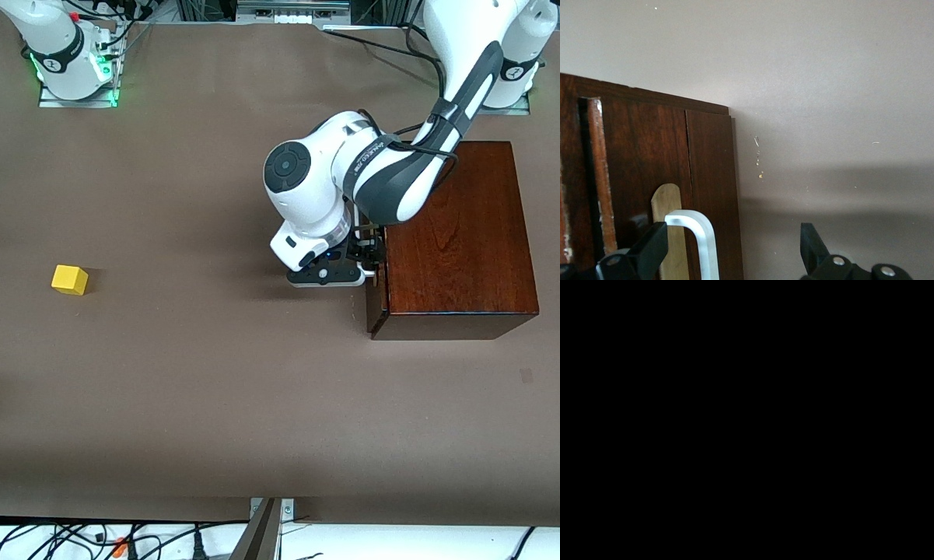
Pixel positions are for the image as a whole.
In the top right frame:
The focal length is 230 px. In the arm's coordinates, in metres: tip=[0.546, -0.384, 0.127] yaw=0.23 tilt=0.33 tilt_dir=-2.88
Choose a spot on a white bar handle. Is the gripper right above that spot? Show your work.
White bar handle: pixel (700, 242)
Where the gripper would land: (775, 180)
Gap right in the image: about -0.017 m
Gap up in the image: about -0.004 m
Image right, in the arm's axes = (cos(yaw), sin(yaw)) = (cos(0.23), sin(0.23)) = (0.974, 0.228)
Image up, in the arm's axes = (-sin(yaw), cos(yaw)) = (-0.228, 0.974)
Move = gap right * image right + gap up * image up = -0.017 * (0.974, 0.228) + (-0.004) * (-0.228, 0.974) = (-0.016, -0.008) m
New position = tip + move = (0.546, -0.384) + (-0.016, -0.008) = (0.530, -0.392) m
Length of the move = sqrt((-0.016)^2 + (-0.008)^2) = 0.018 m
Lined up (within 0.02 m)? 0.018 < 0.02, so yes
